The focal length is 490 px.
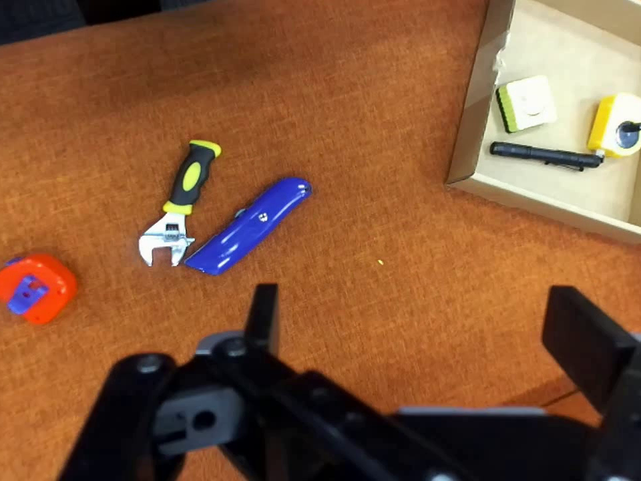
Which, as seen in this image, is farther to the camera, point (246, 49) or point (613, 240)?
point (613, 240)

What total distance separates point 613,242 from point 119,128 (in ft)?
1.802

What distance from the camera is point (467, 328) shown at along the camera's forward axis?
52.1cm

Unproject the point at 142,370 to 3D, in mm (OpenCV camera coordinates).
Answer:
(-38, 28, 104)

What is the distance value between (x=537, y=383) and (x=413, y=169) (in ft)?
0.896

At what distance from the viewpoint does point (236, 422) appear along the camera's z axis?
11.7cm

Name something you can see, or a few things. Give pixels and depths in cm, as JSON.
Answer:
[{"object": "cardboard box", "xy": [578, 190], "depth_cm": 55.6}, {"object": "yellow tape measure", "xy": [617, 127], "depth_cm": 53.9}, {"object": "adjustable wrench", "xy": [191, 177], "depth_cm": 44.8}, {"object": "red tape measure", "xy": [56, 282], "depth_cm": 40.7}, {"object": "orange sofa seat", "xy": [364, 119], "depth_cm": 51.0}, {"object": "white-and-green block", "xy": [529, 103], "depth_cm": 52.4}]

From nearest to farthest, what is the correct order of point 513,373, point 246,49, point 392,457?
point 392,457 < point 246,49 < point 513,373

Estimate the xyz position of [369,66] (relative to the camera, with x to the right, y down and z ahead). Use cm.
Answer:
(5.1, -18.3, 51.5)

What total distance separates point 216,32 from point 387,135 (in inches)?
7.83

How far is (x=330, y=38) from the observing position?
1.671 ft

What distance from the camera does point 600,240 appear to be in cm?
56.4

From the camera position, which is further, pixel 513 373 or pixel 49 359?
pixel 513 373

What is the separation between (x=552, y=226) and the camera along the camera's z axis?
0.551 metres

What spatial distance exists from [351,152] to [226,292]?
189mm

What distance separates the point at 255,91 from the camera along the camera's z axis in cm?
48.7

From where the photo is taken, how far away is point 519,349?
0.534 meters

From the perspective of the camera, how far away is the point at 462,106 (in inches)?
21.08
